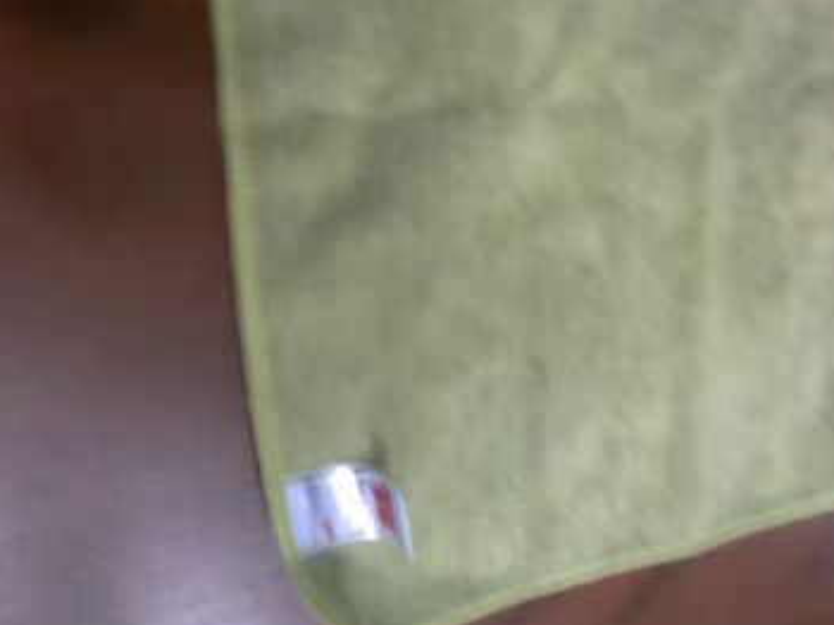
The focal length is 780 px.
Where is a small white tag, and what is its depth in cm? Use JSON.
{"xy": [344, 497], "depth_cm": 22.0}
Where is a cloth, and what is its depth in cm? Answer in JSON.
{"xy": [642, 203], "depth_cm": 22.7}
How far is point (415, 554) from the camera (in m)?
0.235
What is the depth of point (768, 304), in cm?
25.5
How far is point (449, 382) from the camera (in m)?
0.222
